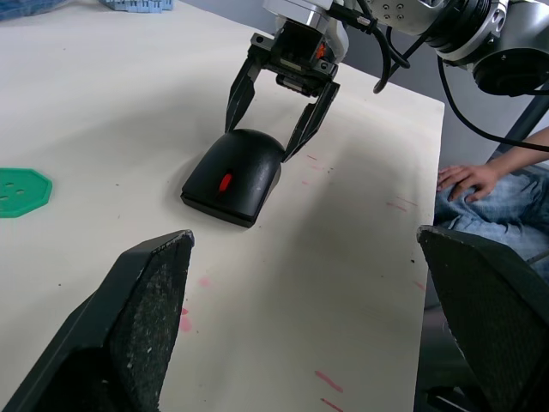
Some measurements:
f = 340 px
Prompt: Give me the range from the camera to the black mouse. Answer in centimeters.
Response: About 25.2 cm.

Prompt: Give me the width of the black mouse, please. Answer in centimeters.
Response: About 6.0 cm.

